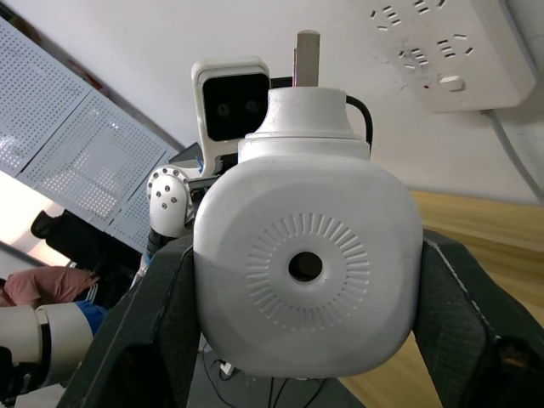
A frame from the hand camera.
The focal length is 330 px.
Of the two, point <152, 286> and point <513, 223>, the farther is point <513, 223>.
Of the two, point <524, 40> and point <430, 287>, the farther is point <524, 40>.
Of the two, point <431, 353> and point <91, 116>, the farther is point <91, 116>.
